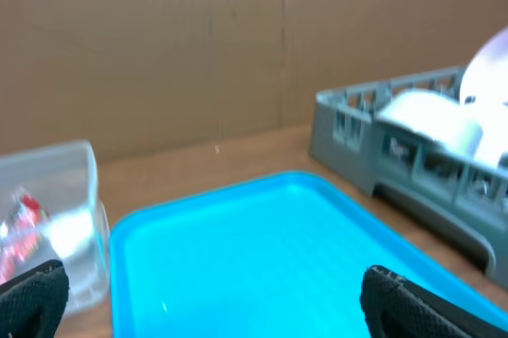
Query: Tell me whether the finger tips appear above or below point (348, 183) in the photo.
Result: below
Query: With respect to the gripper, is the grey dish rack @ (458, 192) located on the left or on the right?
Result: right
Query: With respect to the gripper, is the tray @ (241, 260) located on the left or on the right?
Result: right
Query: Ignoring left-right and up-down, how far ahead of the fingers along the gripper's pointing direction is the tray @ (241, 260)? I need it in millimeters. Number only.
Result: 192
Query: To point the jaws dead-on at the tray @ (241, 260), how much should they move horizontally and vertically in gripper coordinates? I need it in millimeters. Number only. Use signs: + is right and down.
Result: 29, 171
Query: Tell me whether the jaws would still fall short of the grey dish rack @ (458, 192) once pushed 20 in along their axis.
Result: nope
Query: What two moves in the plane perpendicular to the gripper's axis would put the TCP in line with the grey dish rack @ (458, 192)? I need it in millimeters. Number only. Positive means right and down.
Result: 251, 88
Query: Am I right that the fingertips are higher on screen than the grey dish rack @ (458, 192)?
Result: nope
